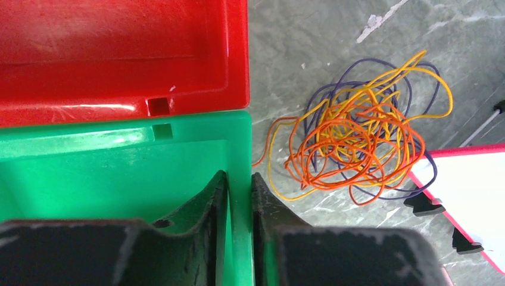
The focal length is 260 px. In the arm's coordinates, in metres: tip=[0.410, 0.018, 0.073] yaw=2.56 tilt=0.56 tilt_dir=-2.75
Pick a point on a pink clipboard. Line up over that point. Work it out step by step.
Pink clipboard: at (467, 187)
Going straight down, the gripper lands at: (217, 133)
Gap right in the picture ≈ 0.234 m
Gap up in the picture ≈ -0.064 m
Picture right, in the arm's axes = (cos(yaw), sin(yaw)) = (cos(2.56), sin(2.56)) = (-0.836, 0.549)
Picture up, in the arm's axes = (-sin(yaw), cos(yaw)) = (-0.549, -0.836)
Move = gap right × picture right + gap up × picture up = 0.234 × (-0.836, 0.549) + (-0.064) × (-0.549, -0.836) = (-0.160, 0.182) m
Target = tip + move = (0.410, 0.018) + (-0.160, 0.182) = (0.250, 0.200) m
Length of the move = √((-0.160)² + 0.182²) = 0.242 m
Lined up before the move (within 0.02 m)? 0.242 ≥ 0.02, so no
